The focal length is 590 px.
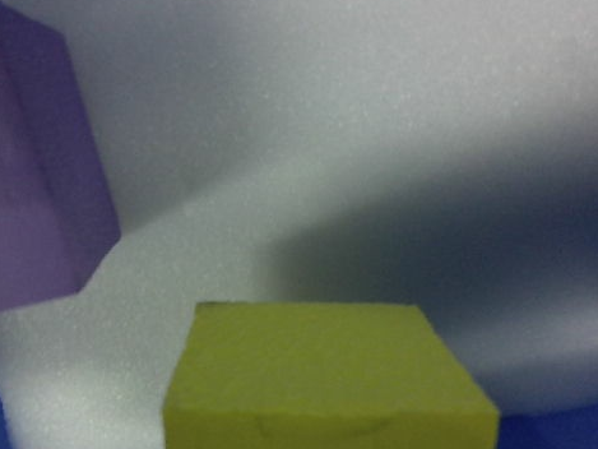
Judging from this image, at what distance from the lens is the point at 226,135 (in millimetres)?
189

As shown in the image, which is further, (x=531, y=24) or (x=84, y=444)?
(x=84, y=444)

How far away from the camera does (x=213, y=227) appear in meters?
0.20

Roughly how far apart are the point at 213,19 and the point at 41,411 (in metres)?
0.15

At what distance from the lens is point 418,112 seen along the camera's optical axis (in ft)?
0.62

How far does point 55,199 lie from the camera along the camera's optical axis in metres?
0.13

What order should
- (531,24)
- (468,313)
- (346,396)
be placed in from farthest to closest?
(468,313) → (531,24) → (346,396)

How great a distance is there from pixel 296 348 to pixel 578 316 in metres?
0.14

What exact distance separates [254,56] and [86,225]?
0.245ft

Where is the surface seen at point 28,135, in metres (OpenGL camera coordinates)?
(-0.056, 0.018, -0.120)

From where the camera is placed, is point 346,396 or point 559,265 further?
point 559,265

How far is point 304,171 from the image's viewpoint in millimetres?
193

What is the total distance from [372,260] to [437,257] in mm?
22

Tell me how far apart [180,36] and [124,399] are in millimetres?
127

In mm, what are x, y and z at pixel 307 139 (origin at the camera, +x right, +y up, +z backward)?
(3, 27, -190)

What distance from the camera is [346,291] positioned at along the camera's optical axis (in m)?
0.20

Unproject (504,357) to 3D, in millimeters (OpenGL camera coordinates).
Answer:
(72, -47, -211)

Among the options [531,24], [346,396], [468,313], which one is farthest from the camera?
[468,313]

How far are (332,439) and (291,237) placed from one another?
0.11 m

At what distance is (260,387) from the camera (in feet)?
0.33

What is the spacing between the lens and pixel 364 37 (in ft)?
0.60

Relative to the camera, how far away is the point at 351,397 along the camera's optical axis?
0.10 meters
